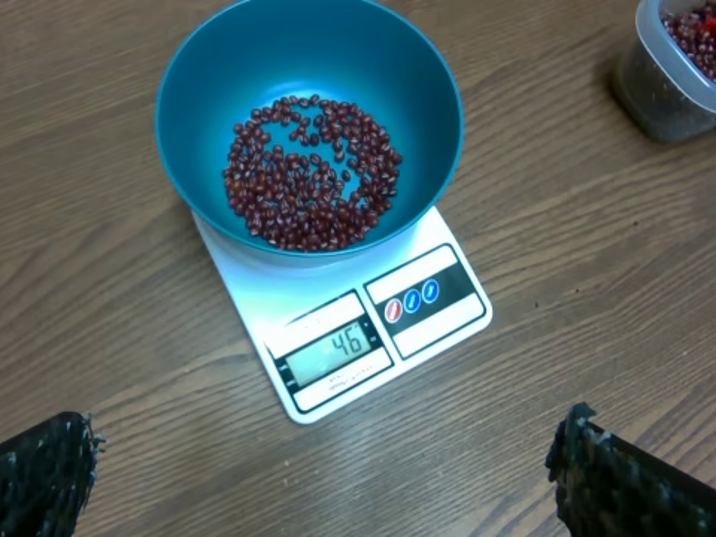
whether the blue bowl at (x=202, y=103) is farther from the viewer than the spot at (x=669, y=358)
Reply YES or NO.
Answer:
NO
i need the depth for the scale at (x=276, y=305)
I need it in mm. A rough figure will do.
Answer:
314 millimetres
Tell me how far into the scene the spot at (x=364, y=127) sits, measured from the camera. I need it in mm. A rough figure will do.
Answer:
330 millimetres
